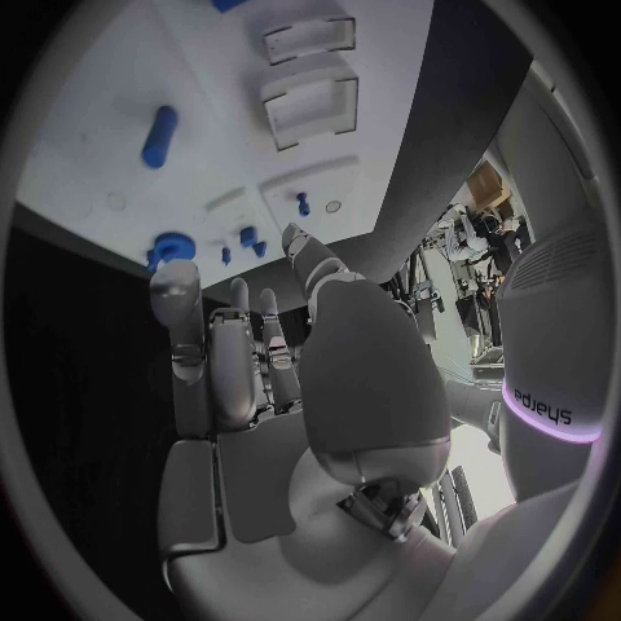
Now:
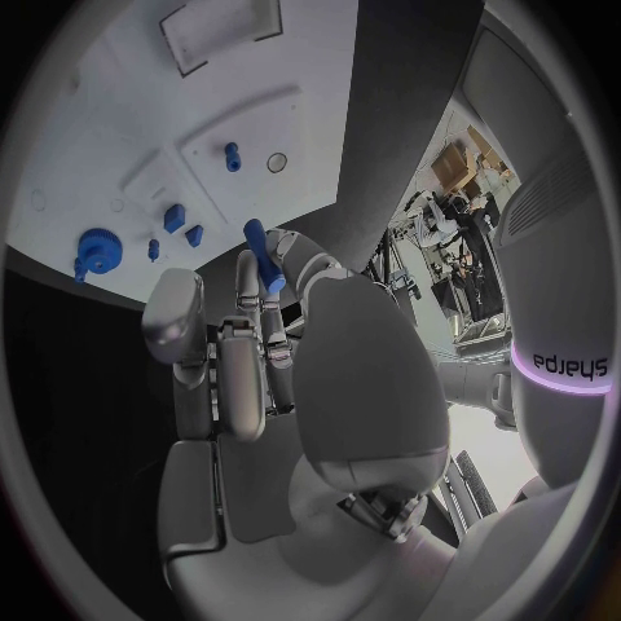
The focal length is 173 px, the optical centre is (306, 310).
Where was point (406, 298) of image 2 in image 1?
[429, 309]
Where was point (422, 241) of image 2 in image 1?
[451, 254]
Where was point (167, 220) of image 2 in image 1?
[243, 238]
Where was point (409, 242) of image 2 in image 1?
[438, 252]
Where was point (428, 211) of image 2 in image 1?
[460, 225]
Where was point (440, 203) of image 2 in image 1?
[472, 219]
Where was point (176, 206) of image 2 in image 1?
[251, 228]
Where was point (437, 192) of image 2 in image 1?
[470, 207]
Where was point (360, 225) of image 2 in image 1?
[391, 247]
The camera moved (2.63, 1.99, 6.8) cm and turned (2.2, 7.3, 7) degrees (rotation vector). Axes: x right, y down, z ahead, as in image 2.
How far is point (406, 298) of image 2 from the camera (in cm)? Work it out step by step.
In image 1: (429, 309)
Lens distortion: too large to triangulate
Depth ≈ 152.3 cm
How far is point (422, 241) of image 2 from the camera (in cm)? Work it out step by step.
In image 1: (451, 254)
Lens distortion: too large to triangulate
Depth ≈ 217.7 cm
